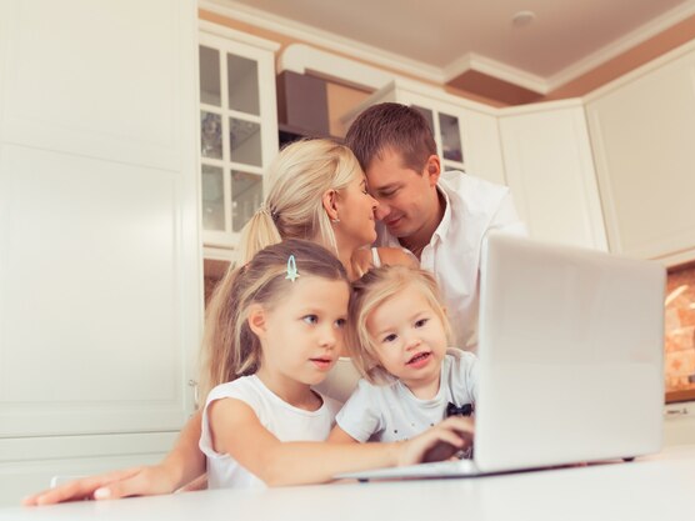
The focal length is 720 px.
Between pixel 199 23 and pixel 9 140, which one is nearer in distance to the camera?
pixel 9 140

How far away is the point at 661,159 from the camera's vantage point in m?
3.15

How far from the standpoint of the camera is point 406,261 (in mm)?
1330

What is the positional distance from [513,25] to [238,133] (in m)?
1.58

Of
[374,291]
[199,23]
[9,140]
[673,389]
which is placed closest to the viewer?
[374,291]

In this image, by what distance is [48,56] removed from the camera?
1.94 meters

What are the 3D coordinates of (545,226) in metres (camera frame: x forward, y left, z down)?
(3.37, -0.93, -0.16)

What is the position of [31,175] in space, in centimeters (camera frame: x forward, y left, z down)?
(184, 80, -22)

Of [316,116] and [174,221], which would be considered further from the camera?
[316,116]

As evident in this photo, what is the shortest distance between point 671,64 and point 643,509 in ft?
10.8

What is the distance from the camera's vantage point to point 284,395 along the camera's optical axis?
1051 millimetres

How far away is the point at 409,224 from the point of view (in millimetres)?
1517

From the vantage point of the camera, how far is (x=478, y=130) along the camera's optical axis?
345 centimetres

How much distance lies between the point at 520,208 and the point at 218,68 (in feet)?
5.04

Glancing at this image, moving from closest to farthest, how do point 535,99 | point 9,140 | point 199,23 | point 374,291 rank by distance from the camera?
1. point 374,291
2. point 9,140
3. point 199,23
4. point 535,99

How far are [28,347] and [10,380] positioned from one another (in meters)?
0.08

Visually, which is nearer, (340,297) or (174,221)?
(340,297)

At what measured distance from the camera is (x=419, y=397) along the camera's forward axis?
101 cm

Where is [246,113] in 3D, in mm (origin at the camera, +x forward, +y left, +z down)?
(2801, 391, -573)

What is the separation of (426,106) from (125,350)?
75.6 inches

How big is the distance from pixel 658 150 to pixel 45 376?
104 inches

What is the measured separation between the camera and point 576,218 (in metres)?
3.39

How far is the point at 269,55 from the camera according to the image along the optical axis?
9.52 ft
